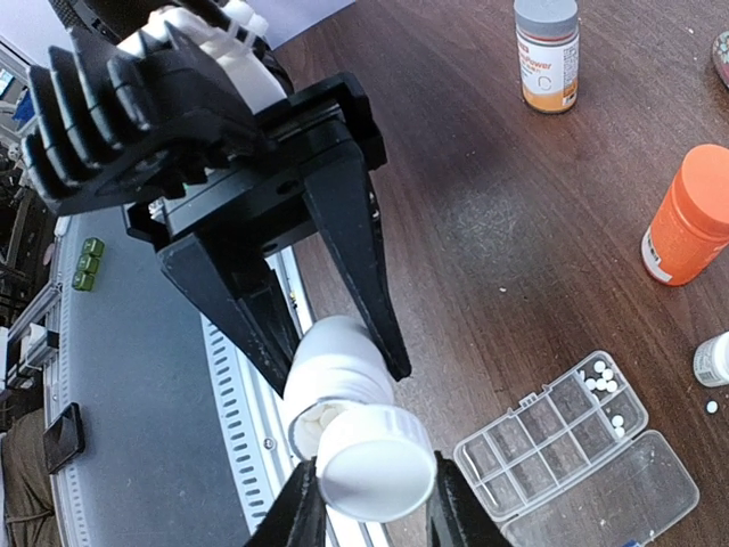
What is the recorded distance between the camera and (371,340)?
0.126m

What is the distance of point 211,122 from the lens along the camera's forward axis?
0.203ft

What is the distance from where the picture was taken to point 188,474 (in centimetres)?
33.0

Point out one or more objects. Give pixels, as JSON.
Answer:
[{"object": "clear compartmented plastic pill box", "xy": [535, 438]}]

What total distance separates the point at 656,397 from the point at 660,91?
11.28 inches

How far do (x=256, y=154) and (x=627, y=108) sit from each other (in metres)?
0.346

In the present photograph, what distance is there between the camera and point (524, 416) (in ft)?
0.795

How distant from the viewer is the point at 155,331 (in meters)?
0.414

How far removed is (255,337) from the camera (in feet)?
0.405

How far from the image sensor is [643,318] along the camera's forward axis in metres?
0.233

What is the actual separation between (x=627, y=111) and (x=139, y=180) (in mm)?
385

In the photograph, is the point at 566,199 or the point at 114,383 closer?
the point at 566,199

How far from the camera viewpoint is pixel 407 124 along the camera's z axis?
0.376 metres

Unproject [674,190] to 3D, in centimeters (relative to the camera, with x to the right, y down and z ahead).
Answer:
(17.5, -4.6, 17.1)

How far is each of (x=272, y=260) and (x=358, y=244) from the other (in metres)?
0.273

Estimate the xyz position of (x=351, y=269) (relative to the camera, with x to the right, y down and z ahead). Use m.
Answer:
(-0.006, 0.000, 0.121)

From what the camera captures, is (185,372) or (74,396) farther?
(74,396)

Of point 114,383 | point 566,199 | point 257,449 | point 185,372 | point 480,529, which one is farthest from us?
point 114,383
